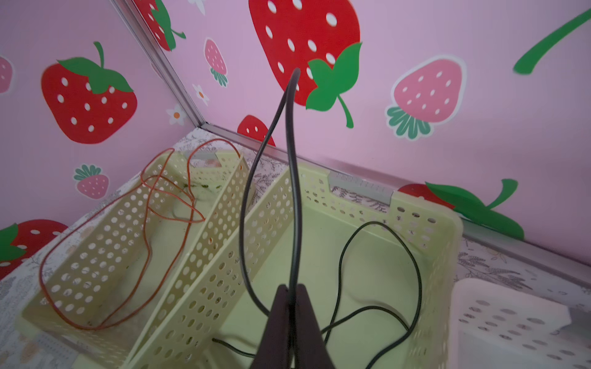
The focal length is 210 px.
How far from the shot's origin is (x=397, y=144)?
289 millimetres

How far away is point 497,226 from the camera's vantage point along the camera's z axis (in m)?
0.268

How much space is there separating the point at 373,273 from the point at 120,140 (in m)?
0.691

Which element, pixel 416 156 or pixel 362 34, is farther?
pixel 416 156

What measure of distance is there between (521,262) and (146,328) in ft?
1.317

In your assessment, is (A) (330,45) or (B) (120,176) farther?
(B) (120,176)

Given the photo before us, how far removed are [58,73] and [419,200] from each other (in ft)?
2.399

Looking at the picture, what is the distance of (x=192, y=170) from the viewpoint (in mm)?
433

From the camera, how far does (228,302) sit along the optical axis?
0.866 ft

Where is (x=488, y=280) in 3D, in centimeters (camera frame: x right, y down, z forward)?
(21.4, 10.3, 22.5)

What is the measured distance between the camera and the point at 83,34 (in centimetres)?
46.6

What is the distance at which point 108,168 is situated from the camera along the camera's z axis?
572mm

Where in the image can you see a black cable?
(297, 192)

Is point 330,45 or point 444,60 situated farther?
point 330,45

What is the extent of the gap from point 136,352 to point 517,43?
411mm

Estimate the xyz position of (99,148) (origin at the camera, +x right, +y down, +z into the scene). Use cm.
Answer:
(-50.7, -7.5, 54.6)

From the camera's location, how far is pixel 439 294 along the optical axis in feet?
0.546

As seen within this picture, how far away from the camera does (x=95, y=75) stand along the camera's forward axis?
50.0 cm
